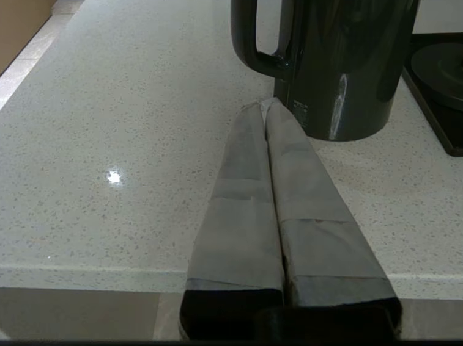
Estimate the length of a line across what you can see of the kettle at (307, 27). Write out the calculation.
Real size ≈ 17.3 cm
Endpoints: (230, 27), (413, 27)
Size in pixels = 413 − 230 = 183 px
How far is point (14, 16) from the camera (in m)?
2.021
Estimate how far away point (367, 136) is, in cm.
44.3
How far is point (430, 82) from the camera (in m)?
0.487
